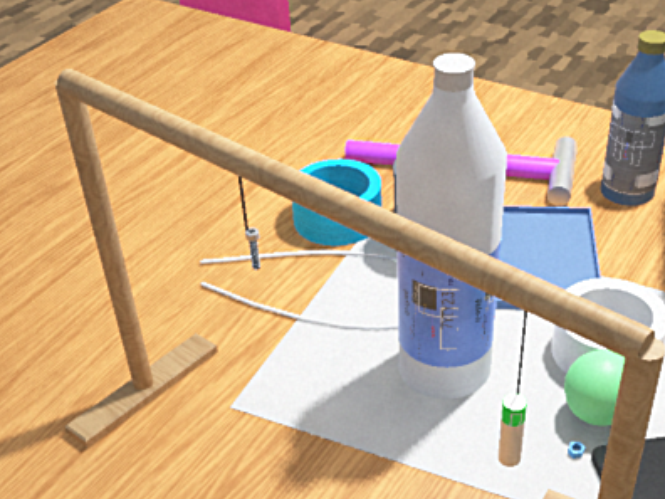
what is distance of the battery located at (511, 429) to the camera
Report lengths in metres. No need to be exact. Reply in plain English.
It's 0.58 m away.
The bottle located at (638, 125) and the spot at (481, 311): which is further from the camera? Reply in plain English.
The bottle located at (638, 125).
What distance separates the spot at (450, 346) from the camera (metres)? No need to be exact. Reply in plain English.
Depth: 0.87 m.
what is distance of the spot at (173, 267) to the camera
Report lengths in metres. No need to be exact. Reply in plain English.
Approximately 1.09 m.
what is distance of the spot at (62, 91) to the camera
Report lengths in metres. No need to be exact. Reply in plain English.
It's about 0.74 m away.
